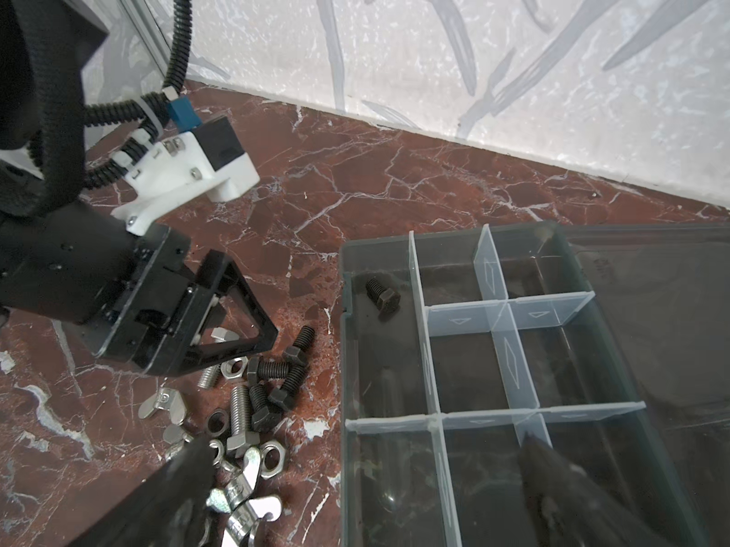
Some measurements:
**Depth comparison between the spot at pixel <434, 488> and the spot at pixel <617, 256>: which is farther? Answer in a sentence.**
The spot at pixel <617, 256> lies farther out.

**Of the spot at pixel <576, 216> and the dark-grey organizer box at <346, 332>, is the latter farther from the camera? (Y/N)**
N

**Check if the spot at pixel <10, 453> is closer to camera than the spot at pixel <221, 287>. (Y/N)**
N

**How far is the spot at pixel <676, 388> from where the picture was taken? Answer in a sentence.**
The camera is 0.245 m from the spot at pixel <676, 388>.

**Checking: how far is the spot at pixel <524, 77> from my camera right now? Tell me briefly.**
Looks like 0.364 m.

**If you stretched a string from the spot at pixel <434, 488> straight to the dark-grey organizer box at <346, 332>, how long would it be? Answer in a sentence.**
They're about 0.125 m apart.

